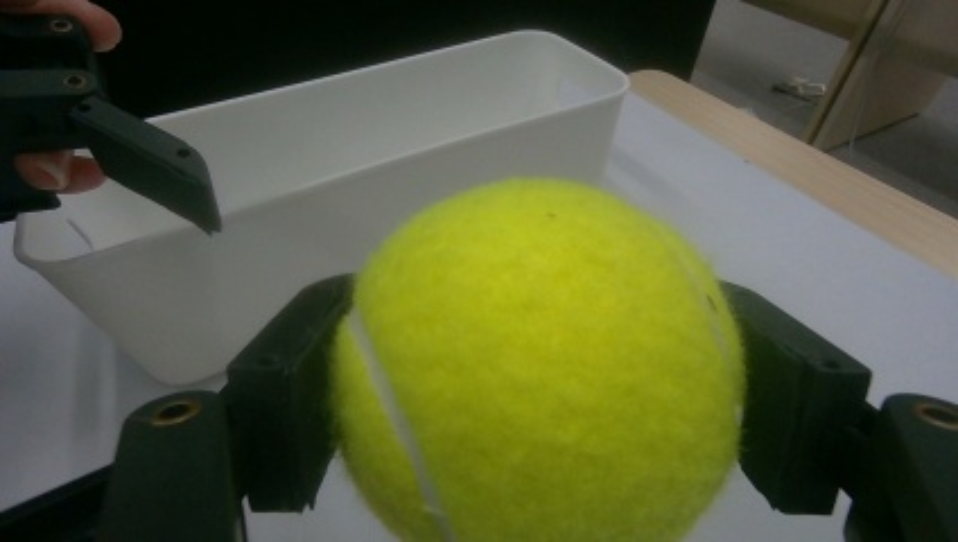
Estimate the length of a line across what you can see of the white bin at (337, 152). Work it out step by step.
Actual size: about 27.7 cm
Edge pixels: (74, 302), (576, 48)
Size in pixels = sqrt((576 - 74)^2 + (302 - 48)^2) = 563 px
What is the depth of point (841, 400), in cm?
6.8
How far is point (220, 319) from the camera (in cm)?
21.6
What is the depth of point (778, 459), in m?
0.073
